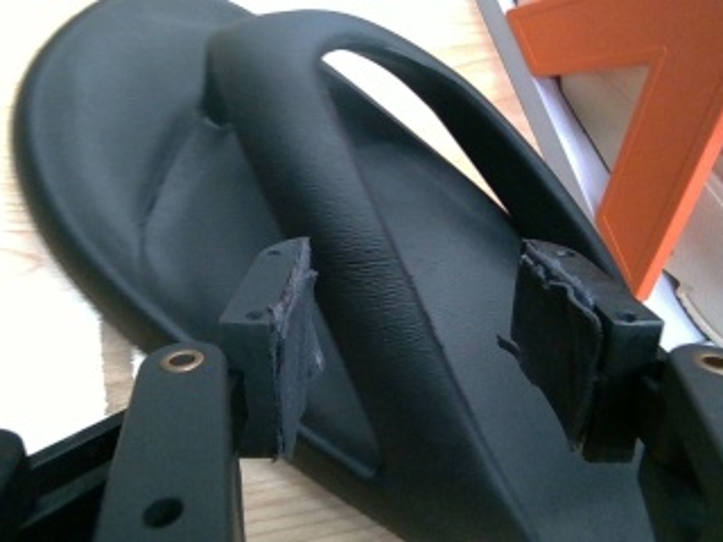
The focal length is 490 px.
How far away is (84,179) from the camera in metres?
0.144

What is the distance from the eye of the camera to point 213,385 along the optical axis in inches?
2.57

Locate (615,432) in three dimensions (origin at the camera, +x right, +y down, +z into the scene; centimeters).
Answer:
(4.2, 2.7, 8.0)

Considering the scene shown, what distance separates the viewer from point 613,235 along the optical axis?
0.620 ft

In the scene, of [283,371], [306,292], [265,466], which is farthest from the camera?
[265,466]

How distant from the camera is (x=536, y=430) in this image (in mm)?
164

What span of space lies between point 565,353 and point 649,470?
0.85 inches

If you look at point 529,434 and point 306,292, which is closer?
point 306,292

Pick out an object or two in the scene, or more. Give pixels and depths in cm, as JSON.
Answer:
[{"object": "strap", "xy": [362, 226], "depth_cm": 10.2}]

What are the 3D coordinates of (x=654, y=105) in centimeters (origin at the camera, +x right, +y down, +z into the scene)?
(10.0, -5.7, 16.5)

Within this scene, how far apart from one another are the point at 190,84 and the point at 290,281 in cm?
11.7

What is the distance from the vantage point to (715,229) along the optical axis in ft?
0.574

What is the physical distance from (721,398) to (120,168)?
0.156 m

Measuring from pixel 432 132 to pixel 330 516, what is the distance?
151mm

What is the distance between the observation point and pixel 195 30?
17.9 cm

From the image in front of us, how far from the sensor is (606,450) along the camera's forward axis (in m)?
0.081

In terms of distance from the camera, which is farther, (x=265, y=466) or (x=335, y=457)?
(x=265, y=466)

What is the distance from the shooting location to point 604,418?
0.258 feet
